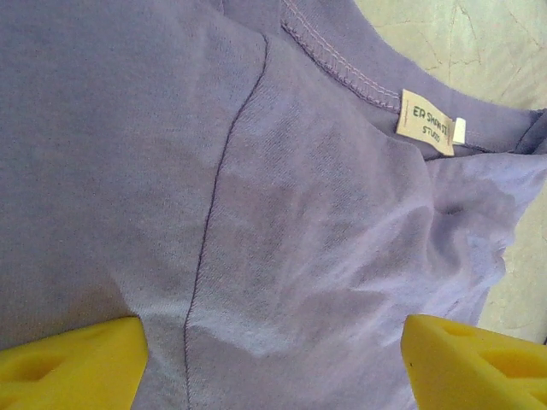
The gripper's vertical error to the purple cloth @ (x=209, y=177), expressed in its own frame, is 0.040 m up.
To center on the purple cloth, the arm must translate left.
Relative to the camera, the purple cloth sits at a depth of 0.090 m.
